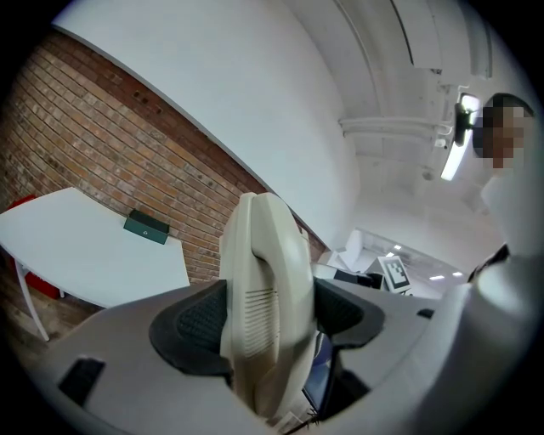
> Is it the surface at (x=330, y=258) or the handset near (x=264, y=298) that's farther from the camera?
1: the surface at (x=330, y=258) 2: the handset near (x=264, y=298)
1
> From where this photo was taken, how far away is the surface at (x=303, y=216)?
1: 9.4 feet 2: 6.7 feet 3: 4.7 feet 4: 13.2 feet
3
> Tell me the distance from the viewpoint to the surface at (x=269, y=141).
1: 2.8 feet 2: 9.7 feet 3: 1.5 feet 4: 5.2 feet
1
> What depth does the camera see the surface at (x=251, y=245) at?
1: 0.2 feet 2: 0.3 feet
2
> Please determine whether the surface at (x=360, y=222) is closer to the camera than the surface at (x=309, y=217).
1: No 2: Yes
1
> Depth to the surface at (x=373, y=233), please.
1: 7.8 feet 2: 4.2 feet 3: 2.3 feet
1
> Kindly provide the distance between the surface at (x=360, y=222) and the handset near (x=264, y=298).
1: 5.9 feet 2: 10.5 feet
2
